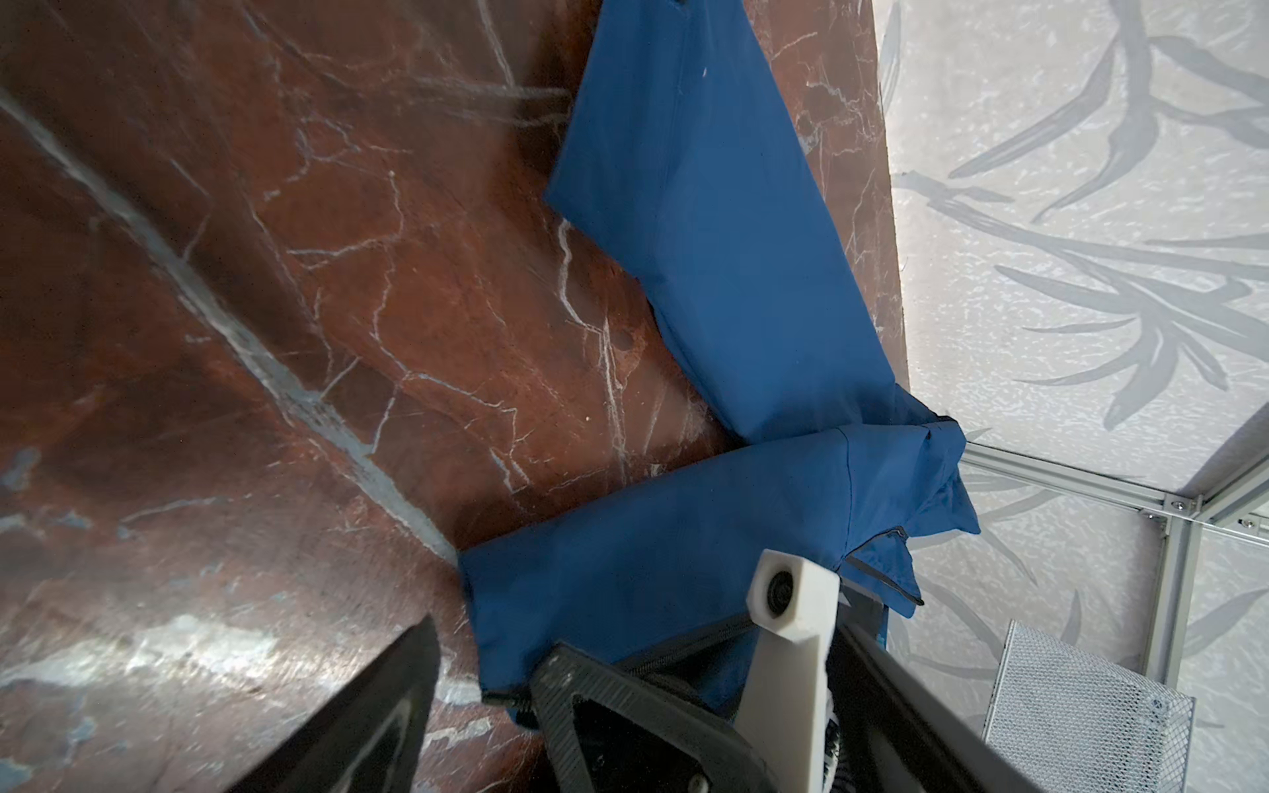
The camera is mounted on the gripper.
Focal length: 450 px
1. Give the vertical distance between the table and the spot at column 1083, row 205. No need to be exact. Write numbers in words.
fourteen centimetres
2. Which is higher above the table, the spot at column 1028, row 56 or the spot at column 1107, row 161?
the spot at column 1107, row 161
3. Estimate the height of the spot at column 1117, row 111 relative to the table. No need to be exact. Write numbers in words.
fifteen centimetres
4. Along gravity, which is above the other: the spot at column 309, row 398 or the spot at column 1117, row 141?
the spot at column 1117, row 141
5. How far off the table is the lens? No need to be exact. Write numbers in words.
fourteen centimetres
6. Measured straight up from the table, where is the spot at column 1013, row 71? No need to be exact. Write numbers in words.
eight centimetres
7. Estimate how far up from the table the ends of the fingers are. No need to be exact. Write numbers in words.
nine centimetres
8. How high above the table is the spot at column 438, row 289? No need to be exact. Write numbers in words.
zero centimetres
